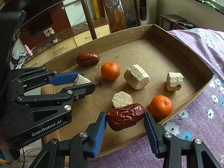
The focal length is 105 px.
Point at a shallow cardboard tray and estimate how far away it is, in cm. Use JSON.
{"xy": [190, 54], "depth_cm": 18.8}
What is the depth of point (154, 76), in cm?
19.3
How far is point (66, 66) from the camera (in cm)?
21.5
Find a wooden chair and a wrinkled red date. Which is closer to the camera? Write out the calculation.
Wooden chair: at (112, 3), depth ≈ 52.8 cm
Wrinkled red date: at (126, 116), depth ≈ 10.6 cm
Depths: 10.6 < 52.8
Answer: wrinkled red date
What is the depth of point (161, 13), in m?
1.453
